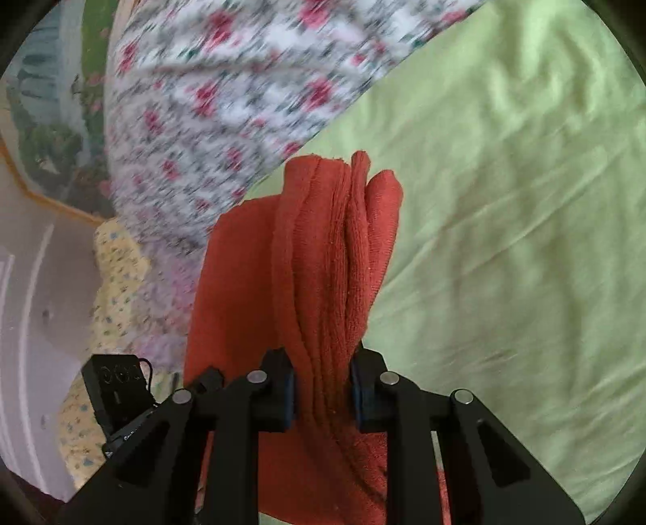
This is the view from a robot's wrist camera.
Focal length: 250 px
how far is the point at column 207, row 84 from the point at column 485, row 115 in real life
Report lengths in centimetres.
28.1cm
By how much does the camera's distance to the point at column 191, row 196 exceed its distance to the point at column 450, row 166 (centimetres)?
25.5cm
Estimate the distance that separates the point at column 210, row 181 and the point at column 450, row 166. Report lengths in centimetres.
37.6cm
Please compare the point at column 296, row 253 and the point at column 485, row 115 and say which is nearer to the camera.
The point at column 296, row 253
i need the depth for the point at column 429, row 138
Report lengths in centimetres.
17.3cm
I need the actual distance from the point at column 296, row 253 to the point at column 191, row 196, not the on-screen one. Report lengths in centimetres.
42.3cm
Which is nearest the camera out of the point at column 210, row 181 and the point at column 207, row 84?
The point at column 207, row 84
